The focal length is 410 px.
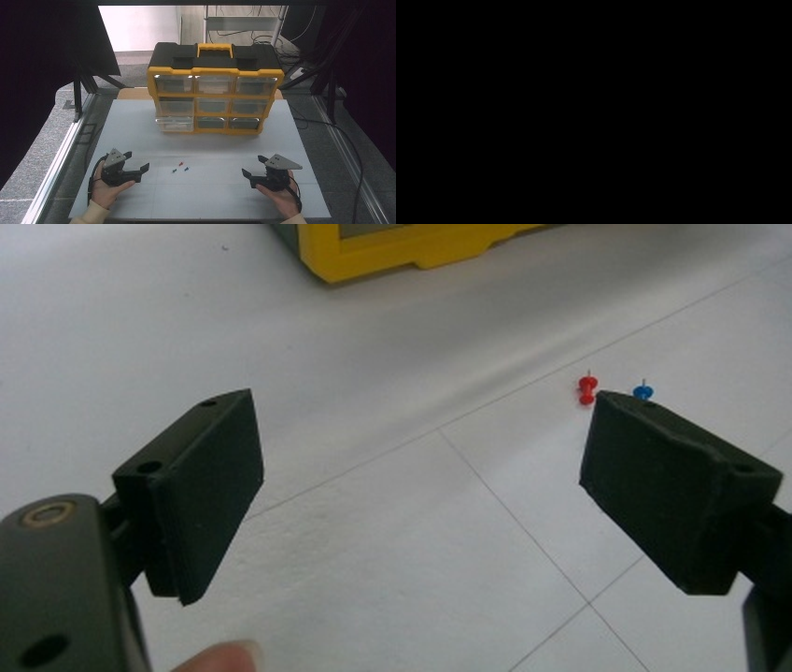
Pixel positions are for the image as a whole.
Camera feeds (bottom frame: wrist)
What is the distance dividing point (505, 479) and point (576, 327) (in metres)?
0.126

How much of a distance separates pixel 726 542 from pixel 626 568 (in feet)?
0.311

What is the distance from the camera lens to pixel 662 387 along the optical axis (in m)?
0.215

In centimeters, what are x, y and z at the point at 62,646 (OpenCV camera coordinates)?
(-3.6, 2.2, 4.4)

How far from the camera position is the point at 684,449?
7.1 cm

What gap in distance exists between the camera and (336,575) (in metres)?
0.138

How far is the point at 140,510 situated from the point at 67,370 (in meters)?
0.165

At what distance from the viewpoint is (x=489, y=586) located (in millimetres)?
141

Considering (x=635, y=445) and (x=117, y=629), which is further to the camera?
(x=635, y=445)

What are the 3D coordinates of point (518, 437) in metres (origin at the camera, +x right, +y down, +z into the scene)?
(0.056, -0.004, 0.183)

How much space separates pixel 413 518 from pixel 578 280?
0.215 metres

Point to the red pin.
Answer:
(586, 387)

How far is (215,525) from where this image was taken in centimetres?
7.7

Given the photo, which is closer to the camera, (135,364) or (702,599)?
(702,599)

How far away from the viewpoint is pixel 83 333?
0.198 m

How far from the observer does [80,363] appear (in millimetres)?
186

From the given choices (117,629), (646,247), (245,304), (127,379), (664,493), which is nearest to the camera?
(117,629)

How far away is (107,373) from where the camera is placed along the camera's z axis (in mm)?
183
